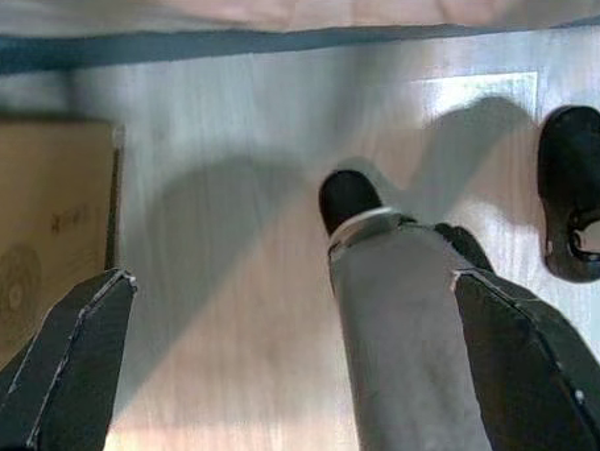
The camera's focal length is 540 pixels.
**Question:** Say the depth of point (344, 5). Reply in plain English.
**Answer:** It's 331 mm away.

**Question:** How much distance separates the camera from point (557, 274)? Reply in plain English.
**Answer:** Estimated at 619 mm.

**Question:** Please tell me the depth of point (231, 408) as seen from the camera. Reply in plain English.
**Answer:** I'd say 663 mm.

